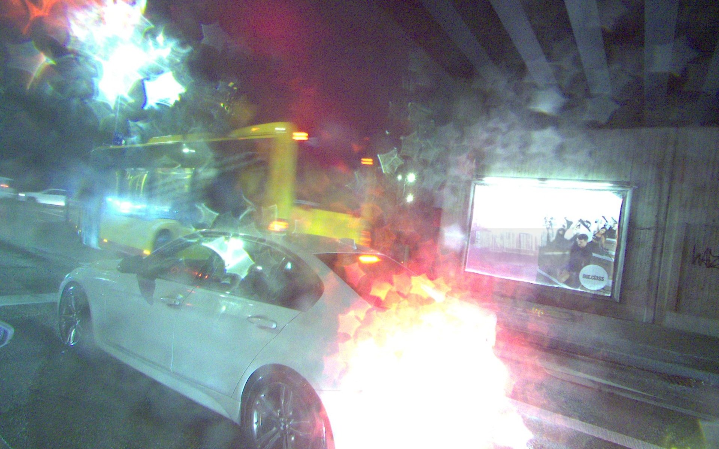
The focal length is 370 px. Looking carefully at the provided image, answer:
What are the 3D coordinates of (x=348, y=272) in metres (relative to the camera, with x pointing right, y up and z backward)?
(-0.10, -0.29, -2.88)

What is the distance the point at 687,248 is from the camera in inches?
334

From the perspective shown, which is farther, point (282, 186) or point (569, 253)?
point (569, 253)

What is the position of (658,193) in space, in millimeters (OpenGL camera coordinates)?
(7106, 943, -8837)

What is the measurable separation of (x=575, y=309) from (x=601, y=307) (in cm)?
58

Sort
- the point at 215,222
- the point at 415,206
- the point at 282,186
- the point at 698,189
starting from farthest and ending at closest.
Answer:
1. the point at 415,206
2. the point at 698,189
3. the point at 215,222
4. the point at 282,186

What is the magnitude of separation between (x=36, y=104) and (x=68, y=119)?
15.4m

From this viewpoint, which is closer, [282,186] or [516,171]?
[282,186]

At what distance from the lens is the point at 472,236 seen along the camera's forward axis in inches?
425

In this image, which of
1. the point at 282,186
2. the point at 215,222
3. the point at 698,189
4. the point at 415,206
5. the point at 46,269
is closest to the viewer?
the point at 282,186

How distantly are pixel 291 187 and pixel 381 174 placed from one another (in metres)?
2.42

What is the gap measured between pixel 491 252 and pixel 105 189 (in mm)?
10450

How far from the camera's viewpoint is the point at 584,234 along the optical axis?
943 centimetres

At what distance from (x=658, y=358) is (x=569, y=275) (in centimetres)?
370

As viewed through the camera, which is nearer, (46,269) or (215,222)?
(215,222)

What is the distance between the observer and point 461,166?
11.2 metres

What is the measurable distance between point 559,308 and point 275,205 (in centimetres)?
780

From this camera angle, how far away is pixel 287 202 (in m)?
5.66

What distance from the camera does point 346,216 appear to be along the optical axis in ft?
22.0

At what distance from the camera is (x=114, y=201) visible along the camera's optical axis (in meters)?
9.46

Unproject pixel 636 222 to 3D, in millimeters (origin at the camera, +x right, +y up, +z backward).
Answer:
(6683, 289, -8977)

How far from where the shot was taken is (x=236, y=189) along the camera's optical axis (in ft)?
21.2

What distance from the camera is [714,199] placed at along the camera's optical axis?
8.33 m
